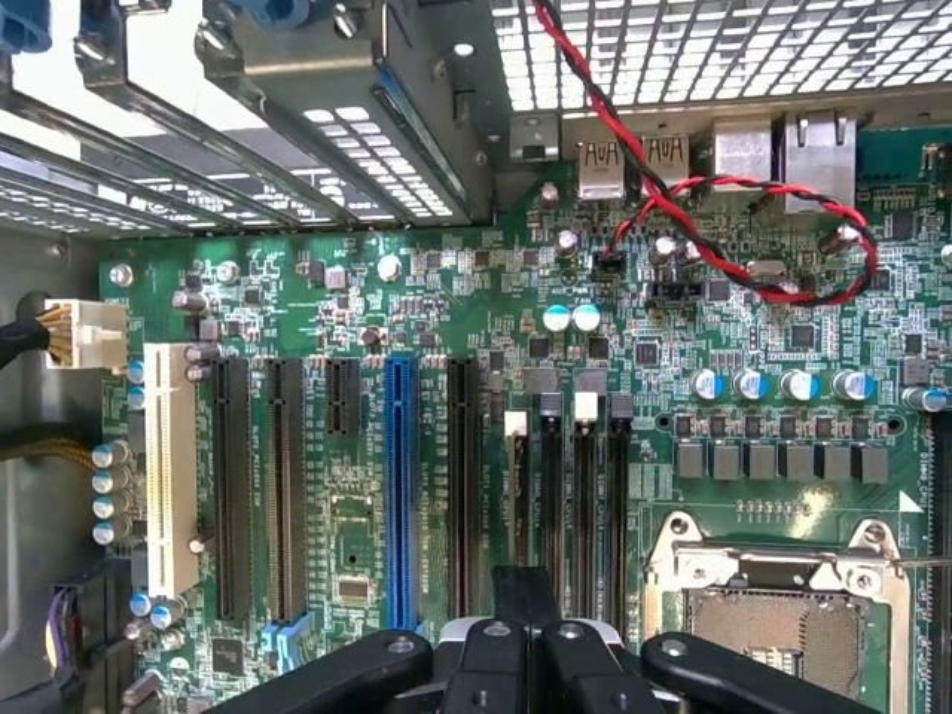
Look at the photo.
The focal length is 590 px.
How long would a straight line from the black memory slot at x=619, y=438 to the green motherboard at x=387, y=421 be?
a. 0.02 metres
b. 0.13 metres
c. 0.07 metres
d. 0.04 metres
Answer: c
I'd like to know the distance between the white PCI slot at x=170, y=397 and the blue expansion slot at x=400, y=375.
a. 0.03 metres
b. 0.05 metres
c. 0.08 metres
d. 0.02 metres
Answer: c
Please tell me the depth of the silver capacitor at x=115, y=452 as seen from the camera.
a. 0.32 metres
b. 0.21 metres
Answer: b
